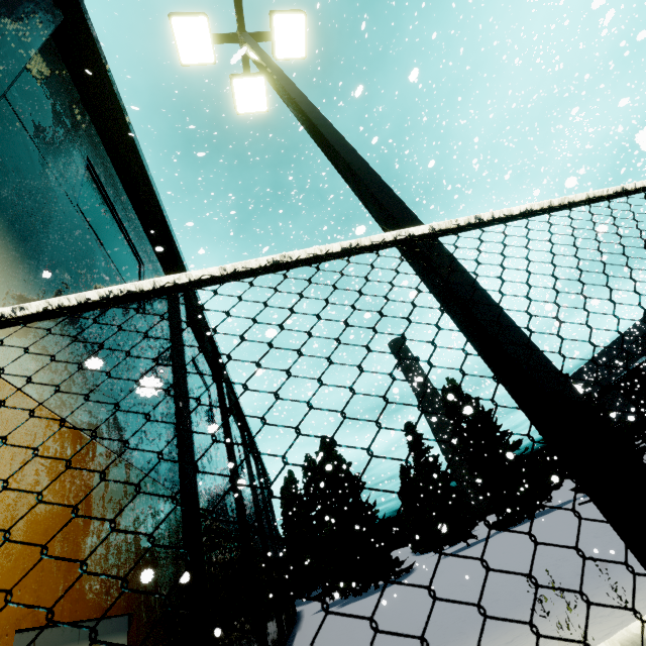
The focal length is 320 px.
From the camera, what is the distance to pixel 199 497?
963 cm

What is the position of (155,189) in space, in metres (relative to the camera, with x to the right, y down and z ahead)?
(-6.60, -5.28, 12.76)

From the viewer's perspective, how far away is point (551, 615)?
6109 millimetres

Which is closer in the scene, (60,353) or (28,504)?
(28,504)

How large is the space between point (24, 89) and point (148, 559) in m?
9.89

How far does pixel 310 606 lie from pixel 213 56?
170ft

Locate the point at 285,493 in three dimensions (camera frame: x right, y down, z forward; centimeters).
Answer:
(-582, 2613, 4962)

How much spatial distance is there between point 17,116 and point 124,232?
510cm

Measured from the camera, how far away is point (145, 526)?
6.89 m

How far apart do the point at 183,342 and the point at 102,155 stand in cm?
689

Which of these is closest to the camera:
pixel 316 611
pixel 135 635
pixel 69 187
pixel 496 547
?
pixel 135 635

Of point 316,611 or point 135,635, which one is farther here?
point 316,611

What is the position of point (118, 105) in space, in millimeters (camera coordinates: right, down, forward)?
(-6452, -6866, 10195)

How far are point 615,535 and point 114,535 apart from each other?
1350cm

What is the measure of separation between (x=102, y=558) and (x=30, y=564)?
1647 mm

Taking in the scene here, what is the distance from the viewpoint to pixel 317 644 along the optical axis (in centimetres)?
1379

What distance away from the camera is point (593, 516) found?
15.0 metres

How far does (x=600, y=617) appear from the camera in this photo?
5.20m

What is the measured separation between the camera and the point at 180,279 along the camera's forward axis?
1456mm

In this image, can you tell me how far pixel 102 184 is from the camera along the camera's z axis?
9734mm

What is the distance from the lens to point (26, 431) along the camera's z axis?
4.25 metres

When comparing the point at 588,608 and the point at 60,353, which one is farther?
the point at 60,353

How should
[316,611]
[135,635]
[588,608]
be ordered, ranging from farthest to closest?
[316,611] → [135,635] → [588,608]
